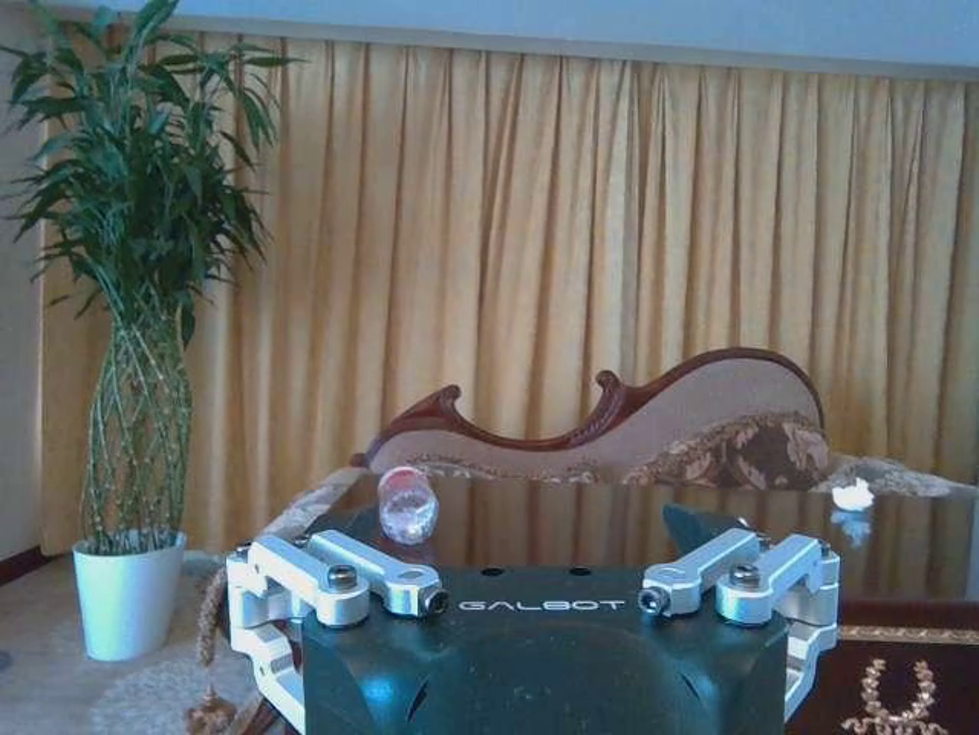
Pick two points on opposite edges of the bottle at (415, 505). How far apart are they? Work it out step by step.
Physical size ≈ 6.4 cm
Edge pixels: (378, 505), (438, 505)
Size in pixels = 438 − 378 = 60 px
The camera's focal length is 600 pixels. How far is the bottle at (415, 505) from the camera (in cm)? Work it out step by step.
Distance = focal length × physical size ÷ size in pixels = 600 × 6.4 ÷ 60 = 64.0 cm
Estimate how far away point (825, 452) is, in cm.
191.8
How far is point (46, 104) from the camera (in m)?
1.831
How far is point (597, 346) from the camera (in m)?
2.694
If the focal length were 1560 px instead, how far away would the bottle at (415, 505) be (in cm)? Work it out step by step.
Distance = focal length × physical size ÷ size in pixels = 1560 × 6.4 ÷ 60 = 166.4 cm
